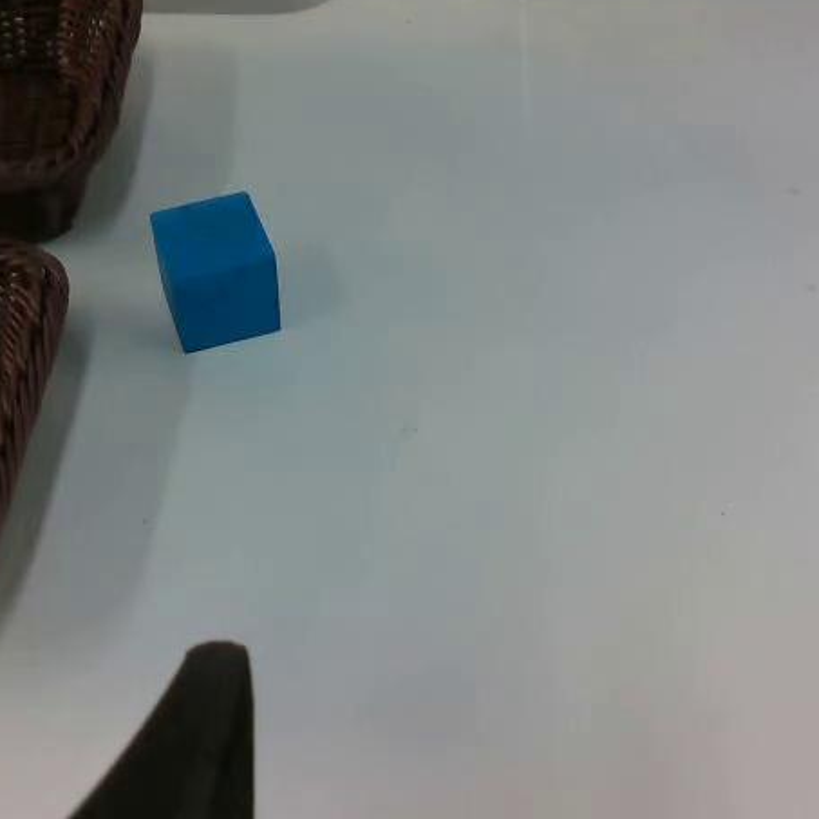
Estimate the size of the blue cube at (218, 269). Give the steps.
Actual size ≈ 6.8 cm
Endpoints: (201, 201), (236, 341)
Size in pixels = √((236 - 201)² + (341 - 201)²) = 144 px
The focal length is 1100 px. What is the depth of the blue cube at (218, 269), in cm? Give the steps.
Distance = focal length · actual size / size in pixels = 1100 · 6.8 / 144 = 51.9 cm
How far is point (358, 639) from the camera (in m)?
0.424
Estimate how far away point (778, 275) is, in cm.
54.2
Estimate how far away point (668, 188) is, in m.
0.587
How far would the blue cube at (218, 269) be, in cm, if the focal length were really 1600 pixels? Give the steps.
Distance = focal length · actual size / size in pixels = 1600 · 6.8 / 144 = 75.6 cm
